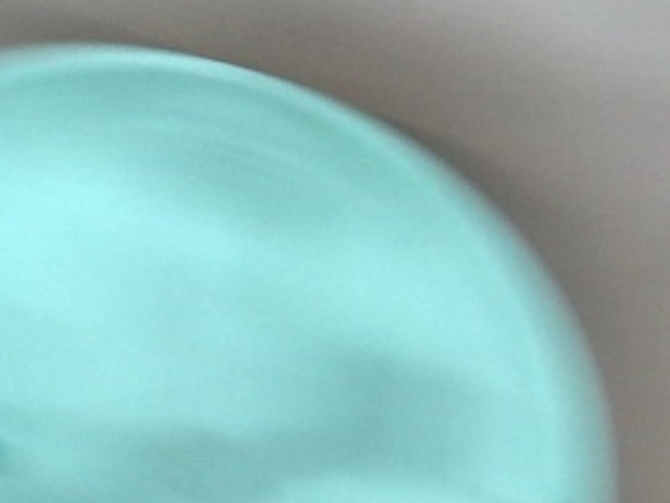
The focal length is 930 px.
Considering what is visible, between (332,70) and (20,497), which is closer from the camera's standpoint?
(332,70)

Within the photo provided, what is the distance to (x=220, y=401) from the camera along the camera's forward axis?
0.721 feet

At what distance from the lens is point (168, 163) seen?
7.92 inches

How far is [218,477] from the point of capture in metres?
0.226

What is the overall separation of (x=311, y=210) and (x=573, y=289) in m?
0.064

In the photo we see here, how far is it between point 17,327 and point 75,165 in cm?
4.2

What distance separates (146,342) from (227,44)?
71 mm

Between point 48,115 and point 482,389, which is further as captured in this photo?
point 482,389

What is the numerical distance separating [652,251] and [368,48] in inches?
3.16

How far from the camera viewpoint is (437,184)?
185 mm

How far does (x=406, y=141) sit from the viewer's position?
20.6cm

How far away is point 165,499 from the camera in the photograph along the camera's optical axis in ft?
0.748

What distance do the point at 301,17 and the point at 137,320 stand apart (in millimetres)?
78

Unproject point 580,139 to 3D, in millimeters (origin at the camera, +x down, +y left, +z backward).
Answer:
(-25, -55, -206)

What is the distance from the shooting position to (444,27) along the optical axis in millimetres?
199

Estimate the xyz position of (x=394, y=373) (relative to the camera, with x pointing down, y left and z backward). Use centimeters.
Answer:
(2.8, -1.4, -21.6)

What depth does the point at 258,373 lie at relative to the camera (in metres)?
0.217

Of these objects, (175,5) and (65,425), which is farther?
(65,425)

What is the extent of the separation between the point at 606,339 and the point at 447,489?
5.2cm

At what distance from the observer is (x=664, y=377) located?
222 millimetres

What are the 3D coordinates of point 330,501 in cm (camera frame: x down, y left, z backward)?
(6.1, 0.1, -22.7)

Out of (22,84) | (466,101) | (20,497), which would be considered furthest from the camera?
(20,497)

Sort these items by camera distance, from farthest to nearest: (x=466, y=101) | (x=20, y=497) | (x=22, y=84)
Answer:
(x=20, y=497), (x=466, y=101), (x=22, y=84)
